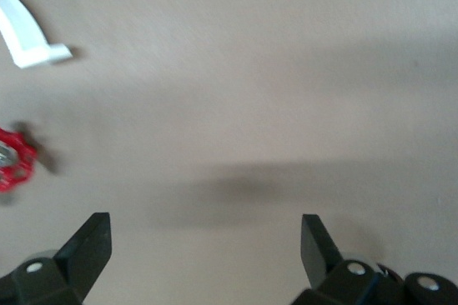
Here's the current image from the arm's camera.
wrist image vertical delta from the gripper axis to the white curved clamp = up 9.8 centimetres
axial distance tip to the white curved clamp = 6.0 centimetres
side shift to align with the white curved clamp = left 12.2 centimetres
